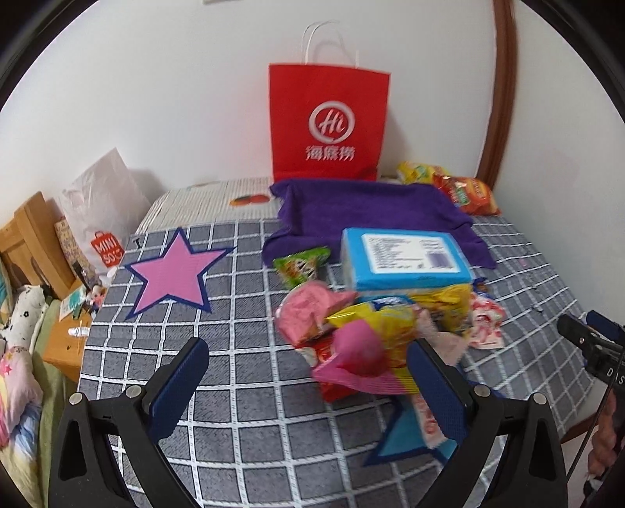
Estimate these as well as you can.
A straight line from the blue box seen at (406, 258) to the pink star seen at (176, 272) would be 30.6 centimeters long.
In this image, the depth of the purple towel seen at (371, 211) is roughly 43.0 centimeters.
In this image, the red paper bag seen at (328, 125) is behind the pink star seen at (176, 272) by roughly 7.5 centimeters.
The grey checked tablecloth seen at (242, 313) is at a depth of 26.6 centimeters.
